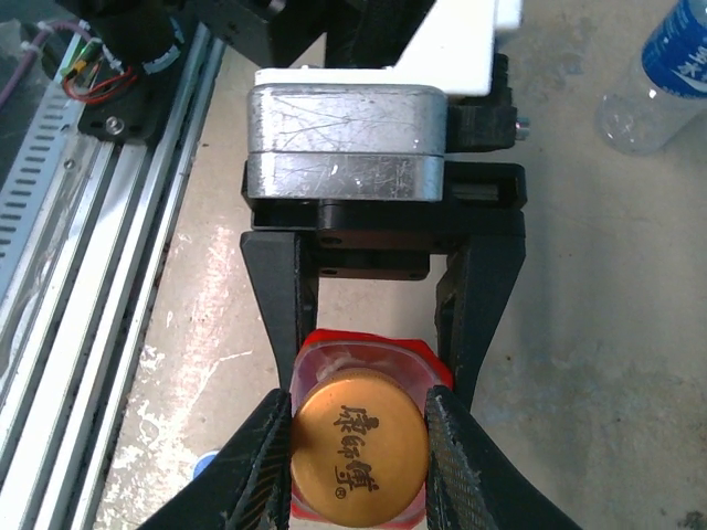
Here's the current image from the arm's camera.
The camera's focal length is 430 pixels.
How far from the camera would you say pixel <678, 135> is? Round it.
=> 37 cm
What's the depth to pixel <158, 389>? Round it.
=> 30 cm
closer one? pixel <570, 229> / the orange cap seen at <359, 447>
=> The orange cap seen at <359, 447>
